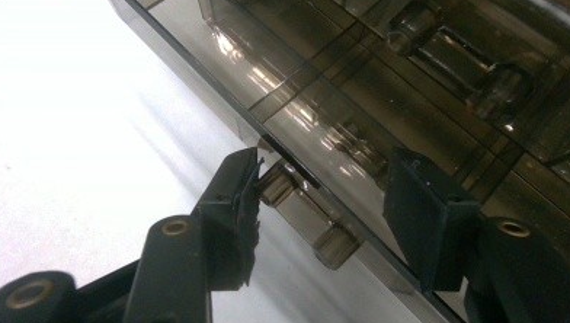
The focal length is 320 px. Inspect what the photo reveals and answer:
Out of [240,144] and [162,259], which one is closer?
[162,259]

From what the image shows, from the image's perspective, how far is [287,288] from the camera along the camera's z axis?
0.14 meters

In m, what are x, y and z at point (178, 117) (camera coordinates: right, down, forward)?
(-0.053, -0.022, 0.158)

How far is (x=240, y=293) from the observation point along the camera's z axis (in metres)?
0.13

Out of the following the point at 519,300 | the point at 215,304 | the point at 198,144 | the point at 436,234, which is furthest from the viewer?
the point at 198,144

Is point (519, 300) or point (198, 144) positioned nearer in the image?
point (519, 300)

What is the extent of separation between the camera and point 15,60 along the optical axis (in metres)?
0.16

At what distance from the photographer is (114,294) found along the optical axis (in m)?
0.06

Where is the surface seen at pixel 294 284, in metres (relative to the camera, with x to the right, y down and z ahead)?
(0.004, 0.053, 0.136)

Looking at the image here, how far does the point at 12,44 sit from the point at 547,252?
0.23 m

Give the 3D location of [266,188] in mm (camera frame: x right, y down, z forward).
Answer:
(-5, 8, 90)

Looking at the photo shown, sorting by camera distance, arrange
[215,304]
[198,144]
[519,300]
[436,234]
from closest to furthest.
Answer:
[519,300] < [436,234] < [215,304] < [198,144]

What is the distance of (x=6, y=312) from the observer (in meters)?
0.05

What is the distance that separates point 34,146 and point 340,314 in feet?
0.52

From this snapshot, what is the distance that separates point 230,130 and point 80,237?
80mm

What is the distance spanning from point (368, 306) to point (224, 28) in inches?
6.22

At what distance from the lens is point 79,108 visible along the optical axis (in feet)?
0.52

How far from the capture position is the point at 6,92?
15.8cm

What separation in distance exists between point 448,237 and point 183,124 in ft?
0.42

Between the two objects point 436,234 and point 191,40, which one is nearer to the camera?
point 436,234

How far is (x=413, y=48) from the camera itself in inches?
2.98

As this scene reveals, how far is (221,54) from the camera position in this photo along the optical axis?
0.561ft

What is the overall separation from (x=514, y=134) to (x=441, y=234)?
32mm
